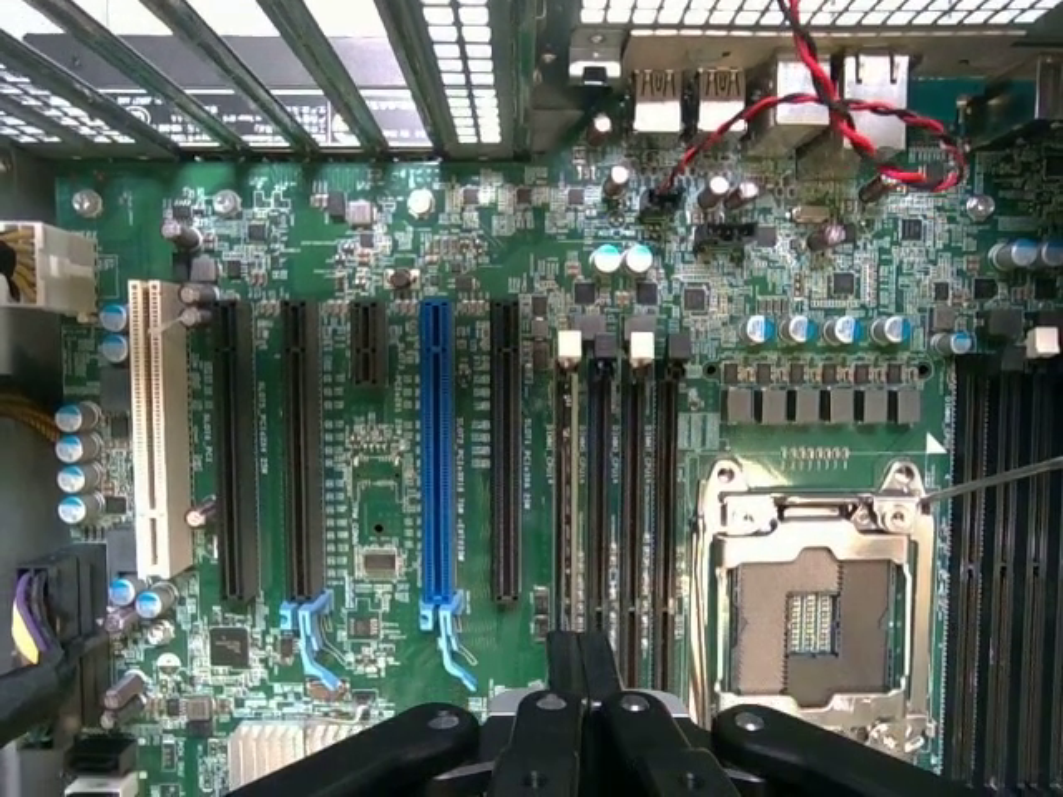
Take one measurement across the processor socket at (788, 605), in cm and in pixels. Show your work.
Actual size ≈ 7.2 cm
Edge pixels: (707, 604), (930, 608)
Apparent size = √((930 − 707)² + (608 − 604)²) = 223 px
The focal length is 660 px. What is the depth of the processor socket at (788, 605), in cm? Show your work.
Depth = focal length × actual size ÷ apparent size = 660 × 7.2 ÷ 223 = 21.3 cm
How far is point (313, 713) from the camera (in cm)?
20.7
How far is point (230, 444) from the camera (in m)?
0.20
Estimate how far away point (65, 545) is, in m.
0.20
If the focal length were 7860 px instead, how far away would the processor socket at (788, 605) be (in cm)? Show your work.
Depth = focal length × actual size ÷ apparent size = 7860 × 7.2 ÷ 223 = 253.8 cm
